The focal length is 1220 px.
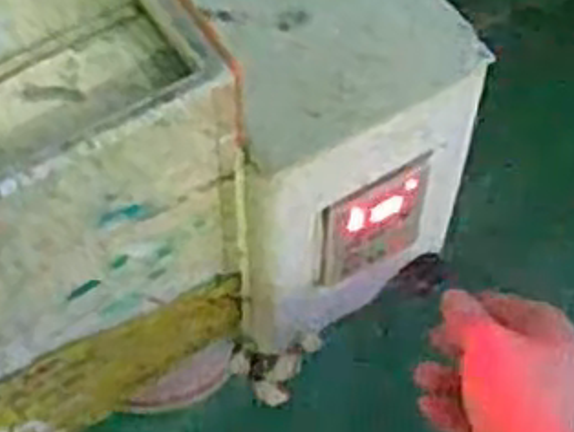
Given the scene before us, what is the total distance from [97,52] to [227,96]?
0.059 meters

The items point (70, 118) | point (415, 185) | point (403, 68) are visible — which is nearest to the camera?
point (70, 118)

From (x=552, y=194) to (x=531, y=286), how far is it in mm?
140

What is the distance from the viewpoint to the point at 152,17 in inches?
20.09

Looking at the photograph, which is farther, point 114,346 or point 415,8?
point 114,346

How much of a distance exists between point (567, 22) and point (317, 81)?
121.6 centimetres

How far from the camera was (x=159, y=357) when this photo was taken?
665 millimetres

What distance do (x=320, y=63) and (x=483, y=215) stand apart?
1.297 meters

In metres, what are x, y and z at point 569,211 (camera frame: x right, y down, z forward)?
(0.392, -0.007, 1.713)

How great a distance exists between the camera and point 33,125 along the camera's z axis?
48.5cm

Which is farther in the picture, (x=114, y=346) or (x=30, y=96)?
(x=114, y=346)

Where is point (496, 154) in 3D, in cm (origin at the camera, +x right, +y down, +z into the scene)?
(30.2, -8.9, 177.6)

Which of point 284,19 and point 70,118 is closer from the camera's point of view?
point 70,118

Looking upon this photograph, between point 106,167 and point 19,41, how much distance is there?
0.071m

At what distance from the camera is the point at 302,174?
562 mm

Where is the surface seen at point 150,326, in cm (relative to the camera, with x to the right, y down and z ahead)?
(-7.0, 5.7, 62.7)

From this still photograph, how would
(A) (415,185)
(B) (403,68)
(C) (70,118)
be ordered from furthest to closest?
(A) (415,185) → (B) (403,68) → (C) (70,118)

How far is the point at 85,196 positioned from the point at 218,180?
0.077 meters

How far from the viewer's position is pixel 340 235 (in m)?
0.611

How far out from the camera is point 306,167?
55.6 centimetres

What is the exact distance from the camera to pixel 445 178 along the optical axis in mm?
640

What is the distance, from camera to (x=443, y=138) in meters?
0.596

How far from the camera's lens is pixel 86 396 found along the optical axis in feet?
2.129
